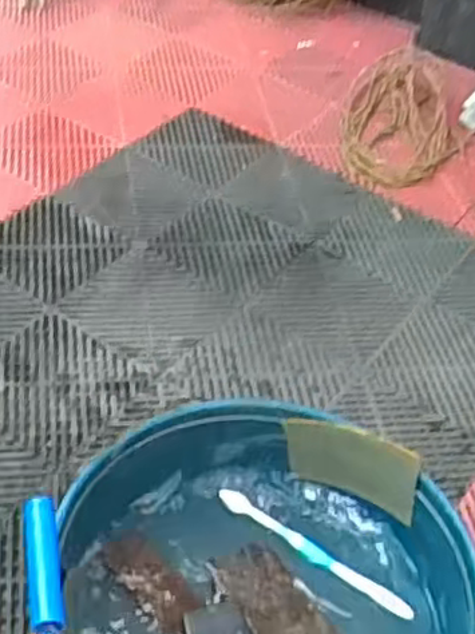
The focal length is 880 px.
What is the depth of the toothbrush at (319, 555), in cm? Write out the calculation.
Edge pixels: (218, 491), (413, 615)
Actual size across the view ≈ 19.0 cm
Size in pixels = √((413 - 218)² + (615 - 491)²) = 231 px
Depth = focal length · actual size / size in pixels = 880 · 19.0 / 231 = 72.4 cm
